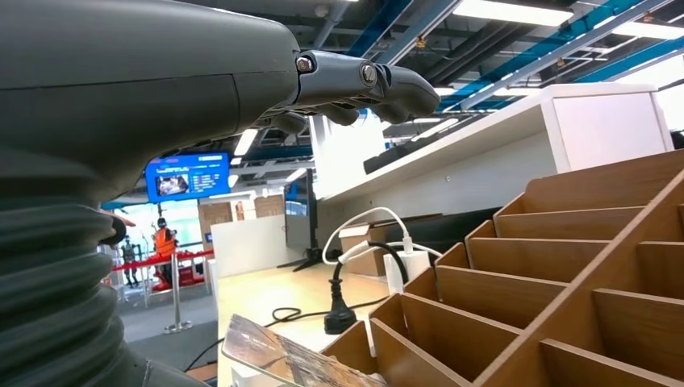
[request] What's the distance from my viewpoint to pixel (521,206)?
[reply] about 220 millimetres
